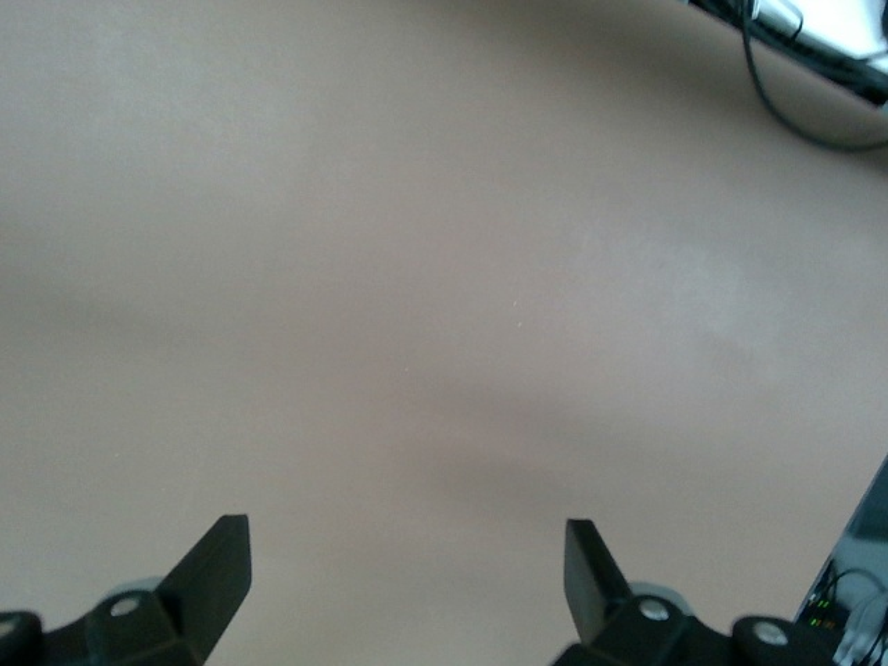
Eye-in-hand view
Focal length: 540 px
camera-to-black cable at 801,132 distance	56.3 centimeters
